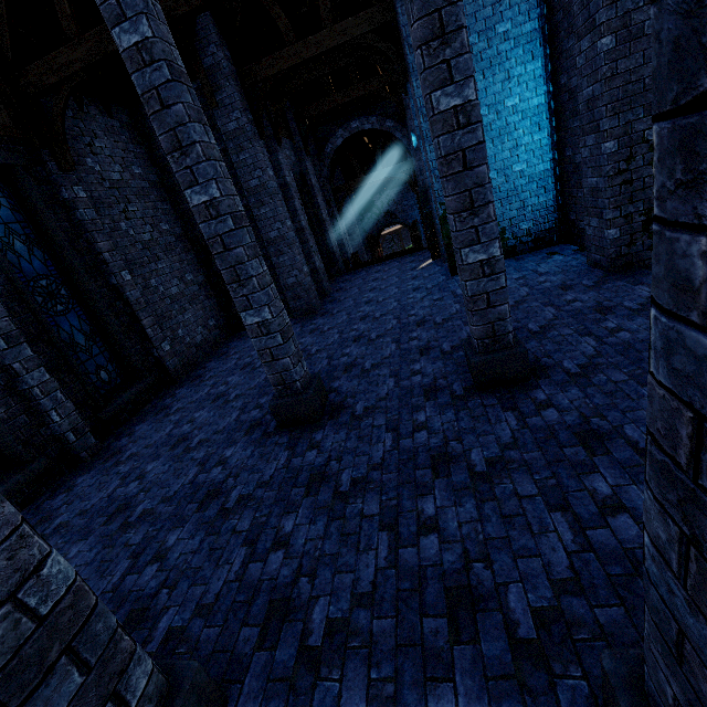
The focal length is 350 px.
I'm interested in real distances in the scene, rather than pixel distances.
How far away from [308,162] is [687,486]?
678 inches

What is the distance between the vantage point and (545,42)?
8.45m

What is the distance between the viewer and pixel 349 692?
7.58 feet

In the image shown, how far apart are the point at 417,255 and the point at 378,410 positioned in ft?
38.7

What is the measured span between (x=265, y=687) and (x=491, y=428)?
3157mm

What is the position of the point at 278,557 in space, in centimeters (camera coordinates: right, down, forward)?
(-72, 198, 343)

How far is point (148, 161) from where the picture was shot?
10.4 meters

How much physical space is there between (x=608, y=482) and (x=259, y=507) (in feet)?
11.7

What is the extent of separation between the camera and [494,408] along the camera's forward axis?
4473 mm

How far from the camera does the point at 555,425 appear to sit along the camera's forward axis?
12.7ft

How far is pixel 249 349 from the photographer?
10.3 m

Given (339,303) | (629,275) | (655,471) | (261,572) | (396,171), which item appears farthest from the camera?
(396,171)

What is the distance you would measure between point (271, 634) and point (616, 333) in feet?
18.6

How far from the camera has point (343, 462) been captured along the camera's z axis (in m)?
4.43

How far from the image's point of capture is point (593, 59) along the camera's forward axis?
609cm

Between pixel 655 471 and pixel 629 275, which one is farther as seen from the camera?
pixel 629 275

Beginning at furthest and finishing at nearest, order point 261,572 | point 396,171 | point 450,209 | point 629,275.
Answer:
1. point 396,171
2. point 629,275
3. point 450,209
4. point 261,572

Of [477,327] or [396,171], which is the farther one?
[396,171]

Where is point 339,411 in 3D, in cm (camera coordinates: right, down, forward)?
(-22, 91, 557)

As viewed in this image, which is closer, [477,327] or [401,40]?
[477,327]

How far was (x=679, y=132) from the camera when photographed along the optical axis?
2.19 feet

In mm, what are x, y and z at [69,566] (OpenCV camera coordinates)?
(-1461, 1092, 1815)

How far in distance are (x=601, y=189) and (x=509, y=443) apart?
19.4 feet
